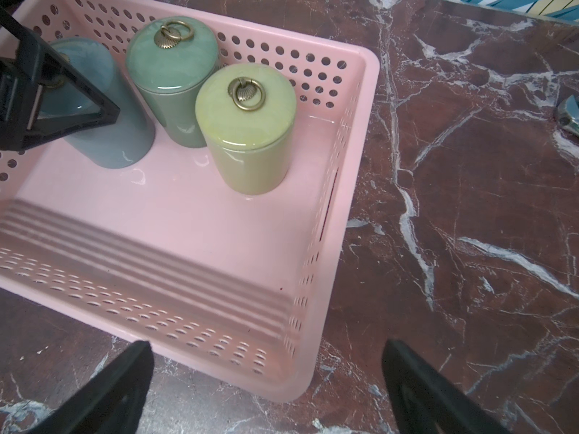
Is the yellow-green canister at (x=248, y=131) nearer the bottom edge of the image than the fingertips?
No.
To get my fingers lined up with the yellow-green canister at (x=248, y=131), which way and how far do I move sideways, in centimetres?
Left 1.5 centimetres.
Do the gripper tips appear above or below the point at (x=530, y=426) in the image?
Above.
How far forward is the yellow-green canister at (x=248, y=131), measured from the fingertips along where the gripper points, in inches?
4.8 inches.
